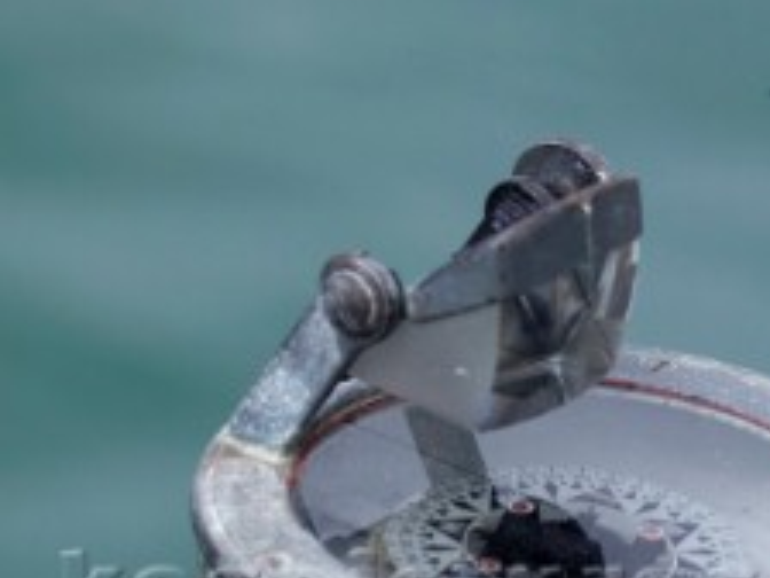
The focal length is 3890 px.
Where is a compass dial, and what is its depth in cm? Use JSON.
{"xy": [568, 552], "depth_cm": 55.5}
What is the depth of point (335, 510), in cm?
56.5
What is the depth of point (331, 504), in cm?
56.5
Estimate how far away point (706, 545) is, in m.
0.571
